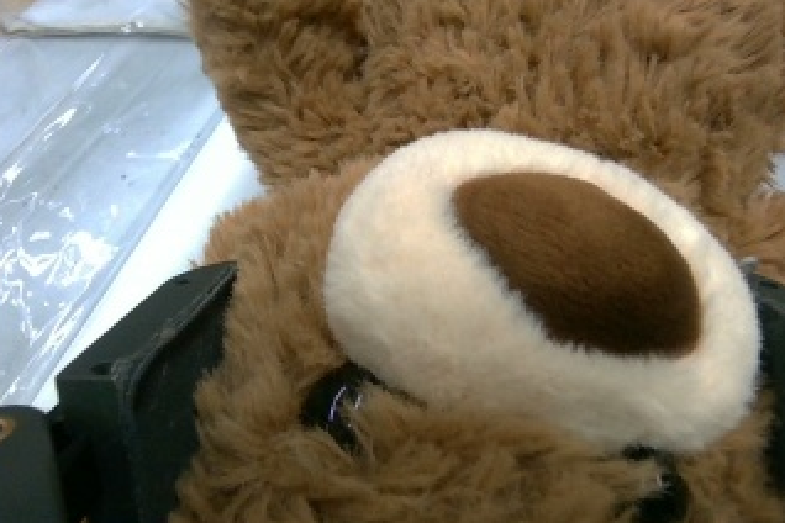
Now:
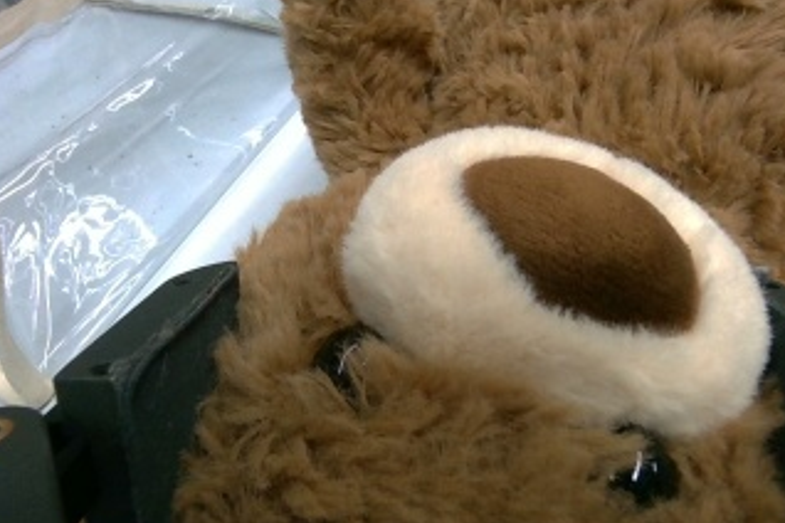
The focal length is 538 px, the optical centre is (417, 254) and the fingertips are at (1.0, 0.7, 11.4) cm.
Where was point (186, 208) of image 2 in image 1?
[126, 228]
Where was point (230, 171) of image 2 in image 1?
[165, 186]
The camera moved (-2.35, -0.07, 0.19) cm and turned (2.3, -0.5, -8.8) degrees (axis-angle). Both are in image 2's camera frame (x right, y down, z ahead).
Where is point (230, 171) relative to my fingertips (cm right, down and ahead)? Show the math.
Same point in image 1: (165, 186)
Lens distortion: small
Corrected for the turn = (165, 186) rotated by (-2.3, 0.5, 8.8) degrees = (184, 171)
Disparity in x = 184 - 230 = -46 px
Pixels from centre = 184 - 417 = -233 px
Depth = (focal length · move right - pixels from centre · move ahead) / disparity = (538 · (-2.35) - (-233) · 0.19) / (-46) = (-1264.3 - (-44.27)) / (-46) = -1220.03 / (-46) = 26.5 cm
Right of the camera = (x - centre x) · depth / focal length = (230 - 417) · 26.5 / 538 = -9.2 cm
Down from the camera = (y - centre y) · depth / focal length = (171 - 254) · 26.5 / 538 = -4.1 cm
From the fingertips = (right, down, depth) - fingertips = (-9.2, -4.1, 26.5) - (1.0, 0.7, 11.4) = (-10.2, -4.8, 15.1) cm
Is that point where the fingertips would close? no
